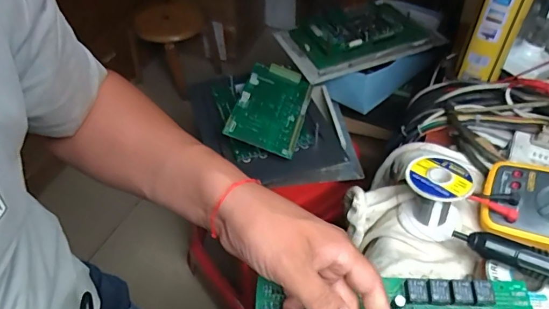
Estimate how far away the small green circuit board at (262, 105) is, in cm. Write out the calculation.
Endpoints: (286, 67), (255, 146)
Real size ≈ 14.8 cm
Size in pixels = √((286 - 255)² + (146 - 67)²) = 85 px
Focal length ≈ 430 px
Depth = focal length · real size / size in pixels = 430 · 14.8 / 85 = 74.9 cm
